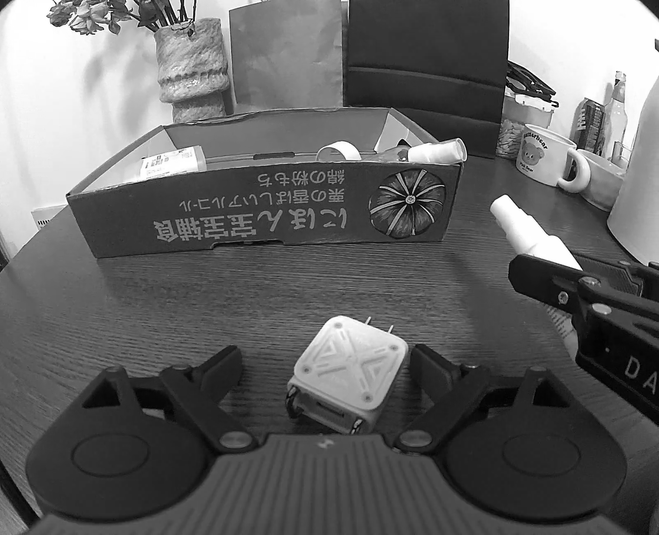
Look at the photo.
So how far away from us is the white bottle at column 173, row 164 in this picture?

about 247 mm

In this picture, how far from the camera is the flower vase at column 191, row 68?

about 390 mm

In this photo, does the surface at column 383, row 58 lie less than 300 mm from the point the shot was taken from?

no

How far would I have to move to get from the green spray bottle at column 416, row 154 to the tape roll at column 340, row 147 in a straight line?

about 116 mm

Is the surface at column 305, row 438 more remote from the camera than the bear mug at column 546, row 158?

no

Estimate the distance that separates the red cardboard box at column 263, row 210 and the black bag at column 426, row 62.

about 370 mm

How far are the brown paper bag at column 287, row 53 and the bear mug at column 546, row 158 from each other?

about 449 mm

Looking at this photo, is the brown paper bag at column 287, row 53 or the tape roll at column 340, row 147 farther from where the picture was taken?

the brown paper bag

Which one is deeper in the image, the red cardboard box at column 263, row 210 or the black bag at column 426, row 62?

the black bag

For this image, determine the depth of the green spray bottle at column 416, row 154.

about 208 mm

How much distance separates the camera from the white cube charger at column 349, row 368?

about 120 mm

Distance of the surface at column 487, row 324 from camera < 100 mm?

no

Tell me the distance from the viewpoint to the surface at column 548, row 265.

about 109 mm

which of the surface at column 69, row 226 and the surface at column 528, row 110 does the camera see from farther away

the surface at column 528, row 110

